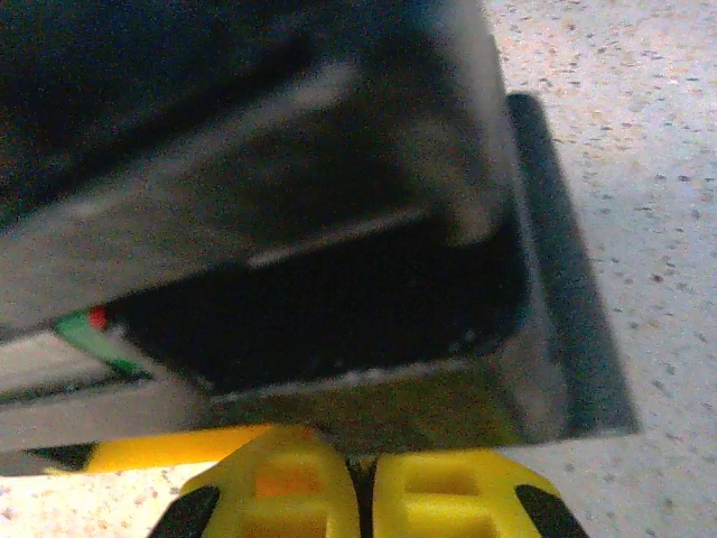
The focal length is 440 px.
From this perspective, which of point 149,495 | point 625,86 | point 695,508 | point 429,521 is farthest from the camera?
point 625,86

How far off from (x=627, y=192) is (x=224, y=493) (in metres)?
0.148

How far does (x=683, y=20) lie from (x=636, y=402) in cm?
15.1

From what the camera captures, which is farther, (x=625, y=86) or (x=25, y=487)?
(x=625, y=86)

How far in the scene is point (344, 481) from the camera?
0.211ft

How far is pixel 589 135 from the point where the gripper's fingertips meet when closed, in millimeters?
132

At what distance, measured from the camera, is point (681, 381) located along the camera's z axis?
0.391 feet

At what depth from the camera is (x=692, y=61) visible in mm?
161

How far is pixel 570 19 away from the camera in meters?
0.180

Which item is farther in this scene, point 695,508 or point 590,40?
point 590,40

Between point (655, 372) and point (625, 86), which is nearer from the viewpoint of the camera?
point (655, 372)

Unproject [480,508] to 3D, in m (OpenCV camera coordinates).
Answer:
(0.016, 0.031, 0.058)

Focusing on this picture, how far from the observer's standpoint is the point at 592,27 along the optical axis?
17.6 centimetres

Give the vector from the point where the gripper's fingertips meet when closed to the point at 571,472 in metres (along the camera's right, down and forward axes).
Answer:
(0.055, 0.018, 0.022)

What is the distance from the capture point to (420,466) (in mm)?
71

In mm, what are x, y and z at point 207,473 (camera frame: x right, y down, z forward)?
(-23, 30, 66)

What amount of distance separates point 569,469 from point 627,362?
3.4 centimetres

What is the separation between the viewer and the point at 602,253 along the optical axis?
138mm

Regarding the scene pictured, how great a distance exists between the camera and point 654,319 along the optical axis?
12.7 cm

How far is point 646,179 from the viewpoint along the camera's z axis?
5.70 inches

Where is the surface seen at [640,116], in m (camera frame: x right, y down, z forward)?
(0.100, -0.056, 0.155)

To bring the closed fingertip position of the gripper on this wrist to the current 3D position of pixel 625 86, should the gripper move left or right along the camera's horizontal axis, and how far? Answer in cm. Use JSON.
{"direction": "right", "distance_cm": 9.7}

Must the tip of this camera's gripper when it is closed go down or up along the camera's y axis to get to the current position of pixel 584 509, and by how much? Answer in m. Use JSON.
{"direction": "down", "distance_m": 0.026}

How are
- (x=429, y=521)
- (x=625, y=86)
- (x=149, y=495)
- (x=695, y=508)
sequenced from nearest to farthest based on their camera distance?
1. (x=429, y=521)
2. (x=695, y=508)
3. (x=149, y=495)
4. (x=625, y=86)

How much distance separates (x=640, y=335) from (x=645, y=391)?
0.016m
